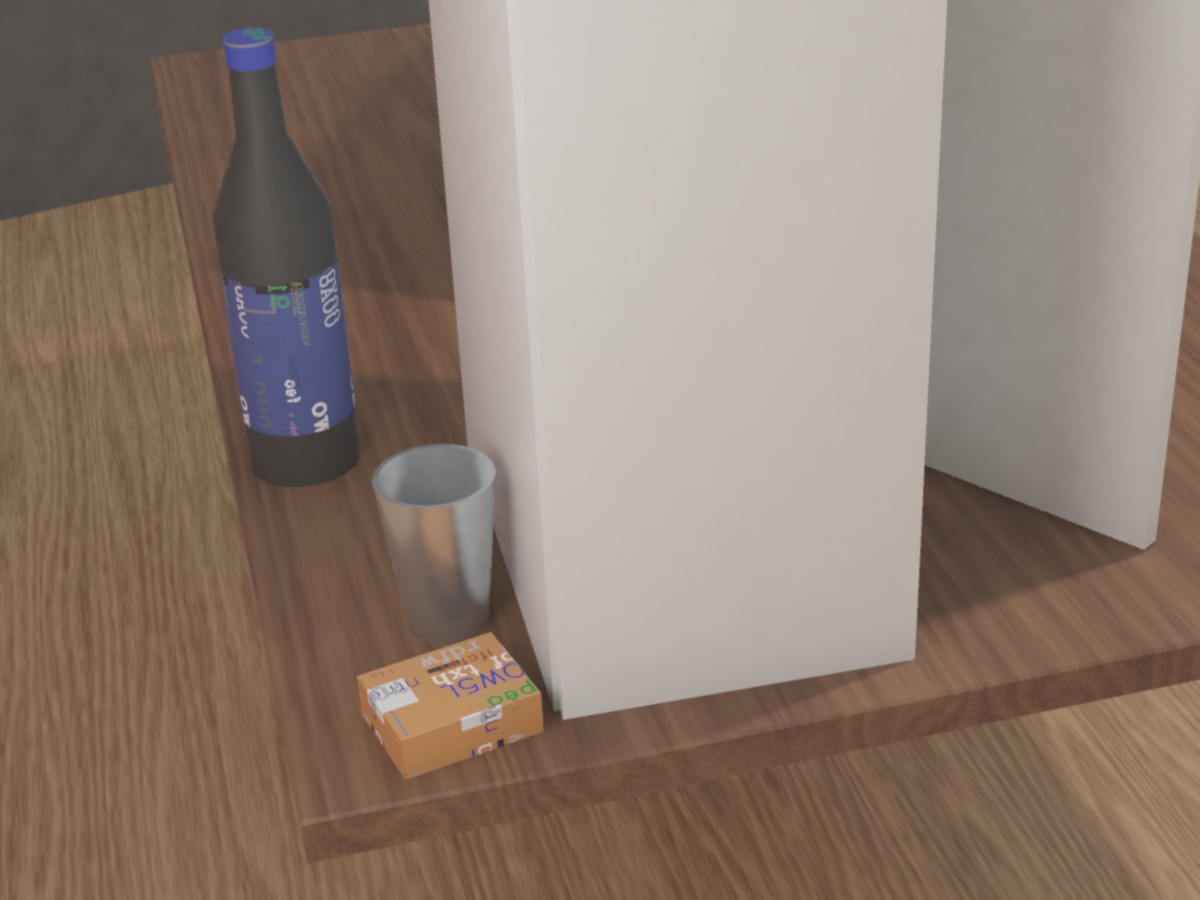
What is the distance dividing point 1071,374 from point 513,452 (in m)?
0.349

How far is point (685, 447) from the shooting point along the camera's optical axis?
103.3 cm

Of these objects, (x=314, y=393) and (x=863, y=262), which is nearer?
(x=863, y=262)

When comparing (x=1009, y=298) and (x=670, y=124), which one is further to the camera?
(x=1009, y=298)

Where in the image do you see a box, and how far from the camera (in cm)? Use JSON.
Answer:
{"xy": [450, 705], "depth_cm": 107.3}

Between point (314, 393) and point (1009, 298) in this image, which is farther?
point (314, 393)

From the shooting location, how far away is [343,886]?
1937 mm

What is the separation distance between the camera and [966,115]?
1.180 m

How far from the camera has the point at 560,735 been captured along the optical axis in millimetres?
1092

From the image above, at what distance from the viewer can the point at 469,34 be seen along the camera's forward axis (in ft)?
3.428

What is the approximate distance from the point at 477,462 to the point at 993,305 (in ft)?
1.100

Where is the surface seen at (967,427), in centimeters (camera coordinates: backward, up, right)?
(-127.8, 1.5, 23.7)

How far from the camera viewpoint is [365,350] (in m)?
1.498

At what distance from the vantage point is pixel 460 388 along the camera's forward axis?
1.441 meters

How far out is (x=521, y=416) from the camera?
3.490 ft

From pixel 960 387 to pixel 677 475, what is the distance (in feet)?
0.989

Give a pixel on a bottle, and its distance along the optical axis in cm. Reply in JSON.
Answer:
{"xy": [281, 286], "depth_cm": 125.5}

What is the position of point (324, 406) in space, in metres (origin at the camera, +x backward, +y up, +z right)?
(-1.308, 0.029, -0.182)

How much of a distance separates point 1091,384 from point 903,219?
0.260 m
